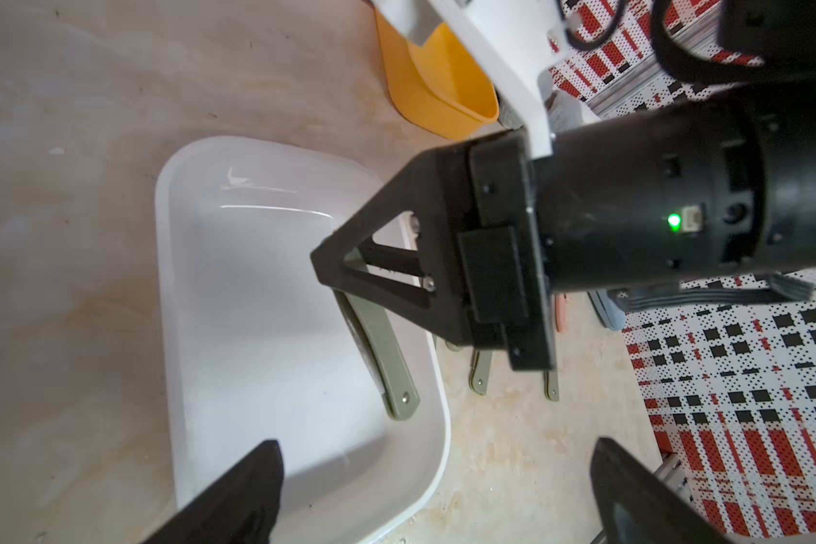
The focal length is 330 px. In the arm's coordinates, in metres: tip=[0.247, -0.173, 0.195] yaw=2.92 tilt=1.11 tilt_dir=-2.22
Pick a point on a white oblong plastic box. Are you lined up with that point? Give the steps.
White oblong plastic box: pixel (267, 374)
Going straight down, the gripper lands at: (260, 455)
Error right in the picture ≈ -0.007 m (measured parallel to the ground, though from here the point appears right of the landing spot)
Error up in the picture ≈ 0.049 m
Picture right, in the arm's axes = (cos(yaw), sin(yaw)) = (cos(2.92), sin(2.92)) = (-0.976, 0.220)
Picture up, in the arm's axes = (-sin(yaw), cos(yaw)) = (-0.220, -0.976)
Move = error right × picture right + error up × picture up = -0.007 × (-0.976, 0.220) + 0.049 × (-0.220, -0.976) = (-0.004, -0.049) m
New position = tip + move = (0.247, -0.173) + (-0.004, -0.049) = (0.243, -0.222) m
Length of the move = √((-0.004)² + (-0.049)²) = 0.049 m
Lined up (within 0.02 m)? 0.049 ≥ 0.02, so no
